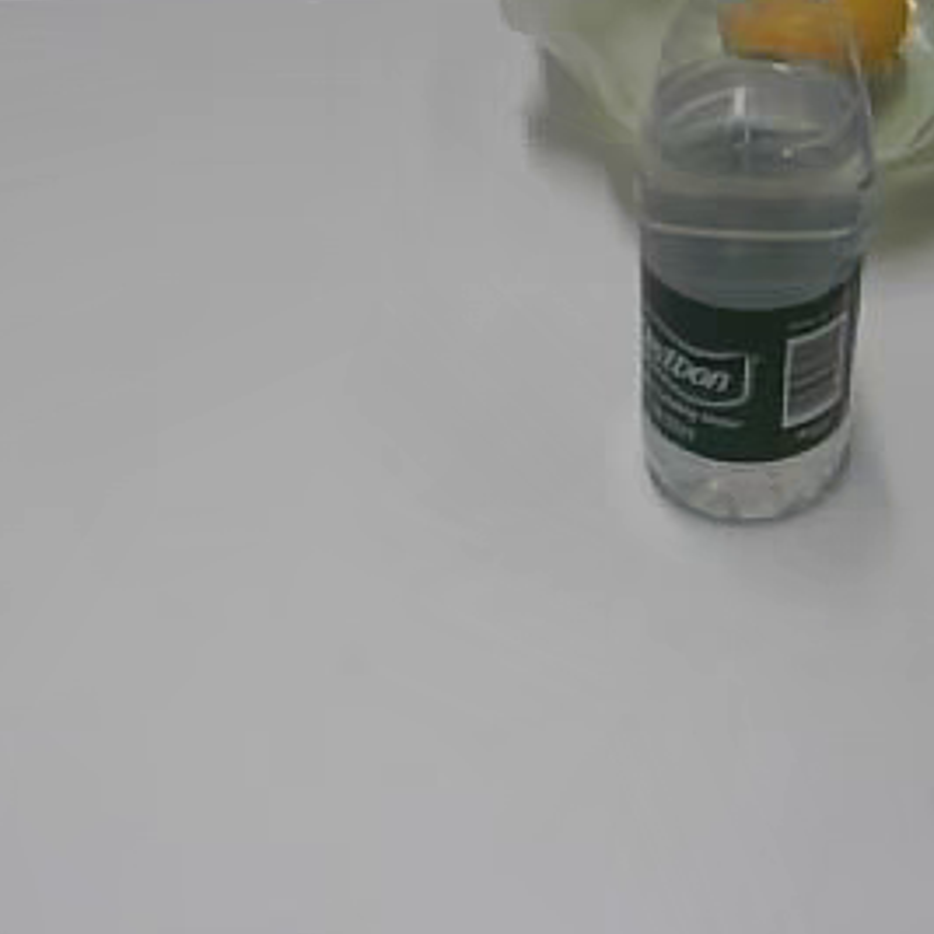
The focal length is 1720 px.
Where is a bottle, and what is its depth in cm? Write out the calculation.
Pixel: (757, 169)
Edges: (641, 181), (869, 181)
Span in pixels = 869 - 641 = 228 px
Actual span ~ 5.4 cm
Depth = focal length * actual span / span in pixels = 1720 * 5.4 / 228 = 40.7 cm
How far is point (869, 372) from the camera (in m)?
0.518
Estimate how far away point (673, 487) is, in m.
0.477
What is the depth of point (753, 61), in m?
0.393
